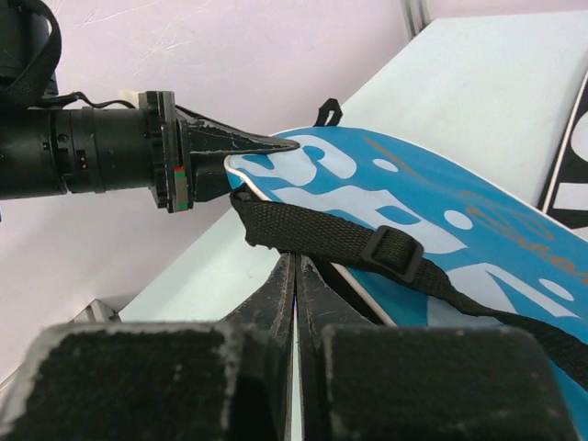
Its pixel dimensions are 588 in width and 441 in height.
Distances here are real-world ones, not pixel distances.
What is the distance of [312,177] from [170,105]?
4.07 inches

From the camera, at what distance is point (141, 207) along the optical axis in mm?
503

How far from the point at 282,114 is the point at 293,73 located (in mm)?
65

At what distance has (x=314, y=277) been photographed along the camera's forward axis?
113 mm

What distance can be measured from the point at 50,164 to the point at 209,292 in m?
0.247

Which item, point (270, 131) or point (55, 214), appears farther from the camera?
point (270, 131)

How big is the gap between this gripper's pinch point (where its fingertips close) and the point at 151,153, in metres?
0.146

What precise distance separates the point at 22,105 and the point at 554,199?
39.4 centimetres

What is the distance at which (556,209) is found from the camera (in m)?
0.291

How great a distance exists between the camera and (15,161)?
0.693 ft

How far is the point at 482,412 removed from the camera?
0.097 ft

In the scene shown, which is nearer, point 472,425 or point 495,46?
point 472,425

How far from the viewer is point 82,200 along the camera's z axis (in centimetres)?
45.7

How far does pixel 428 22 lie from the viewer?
645 mm

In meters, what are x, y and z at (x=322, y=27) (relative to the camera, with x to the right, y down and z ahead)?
(0.040, -0.316, 0.573)

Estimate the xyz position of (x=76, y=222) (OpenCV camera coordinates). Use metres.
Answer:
(-0.288, -0.001, 0.463)

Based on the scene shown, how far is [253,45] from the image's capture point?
0.518m

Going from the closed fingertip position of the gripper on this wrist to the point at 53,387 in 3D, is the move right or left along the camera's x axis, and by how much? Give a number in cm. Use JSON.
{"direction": "left", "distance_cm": 2.0}

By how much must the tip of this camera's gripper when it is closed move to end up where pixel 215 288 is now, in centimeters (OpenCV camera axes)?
(-9.8, 6.1, 28.3)

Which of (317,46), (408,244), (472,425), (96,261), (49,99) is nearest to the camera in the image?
(472,425)

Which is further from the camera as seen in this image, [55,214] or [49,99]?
[55,214]

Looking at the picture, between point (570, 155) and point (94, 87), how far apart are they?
50.6 cm

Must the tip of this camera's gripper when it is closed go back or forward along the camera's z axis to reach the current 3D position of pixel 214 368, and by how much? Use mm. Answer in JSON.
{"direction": "back", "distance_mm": 117}

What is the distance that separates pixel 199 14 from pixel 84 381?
0.529m

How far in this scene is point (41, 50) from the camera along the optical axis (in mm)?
222

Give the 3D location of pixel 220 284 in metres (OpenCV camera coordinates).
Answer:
(-0.094, 0.073, 0.433)

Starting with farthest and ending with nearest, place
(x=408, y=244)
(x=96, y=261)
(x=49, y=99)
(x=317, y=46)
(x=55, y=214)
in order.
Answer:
(x=317, y=46), (x=96, y=261), (x=55, y=214), (x=49, y=99), (x=408, y=244)
